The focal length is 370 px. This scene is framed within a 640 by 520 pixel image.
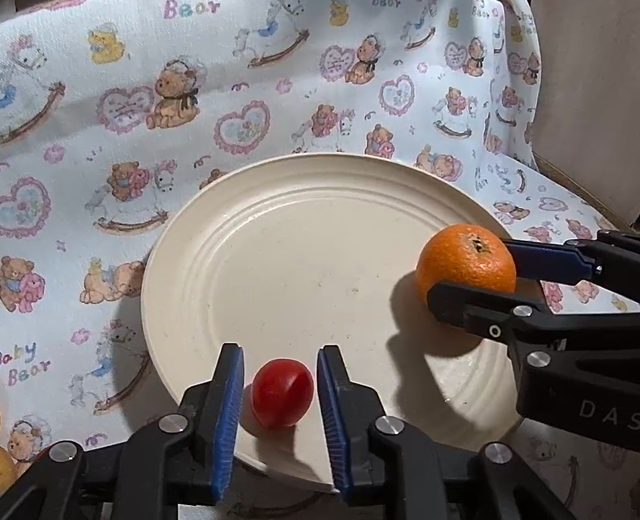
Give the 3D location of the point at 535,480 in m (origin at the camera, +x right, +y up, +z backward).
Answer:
(0.047, -0.045, -0.057)

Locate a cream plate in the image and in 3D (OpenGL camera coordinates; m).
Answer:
(254, 179), at (-0.038, 0.048, -0.213)

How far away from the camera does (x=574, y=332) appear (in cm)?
9.4

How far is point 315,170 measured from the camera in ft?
0.75

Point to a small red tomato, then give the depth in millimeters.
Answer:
(281, 393), 126 millimeters

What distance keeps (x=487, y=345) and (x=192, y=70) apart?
0.658ft

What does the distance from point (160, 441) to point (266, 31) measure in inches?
7.43

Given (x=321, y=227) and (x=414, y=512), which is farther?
(x=321, y=227)

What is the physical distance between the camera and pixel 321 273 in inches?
7.47

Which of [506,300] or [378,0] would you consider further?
[378,0]

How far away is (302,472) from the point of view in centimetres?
10.9

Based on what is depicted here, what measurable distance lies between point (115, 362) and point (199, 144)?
124mm

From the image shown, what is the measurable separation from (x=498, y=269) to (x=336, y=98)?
15.3 cm

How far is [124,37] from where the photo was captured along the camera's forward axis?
0.12 metres

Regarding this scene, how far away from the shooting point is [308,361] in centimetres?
15.7

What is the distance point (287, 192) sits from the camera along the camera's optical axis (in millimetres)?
220

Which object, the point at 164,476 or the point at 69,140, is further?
the point at 69,140

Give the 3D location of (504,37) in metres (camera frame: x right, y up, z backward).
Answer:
(0.206, 0.234, -0.304)

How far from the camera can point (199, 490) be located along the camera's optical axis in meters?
0.06
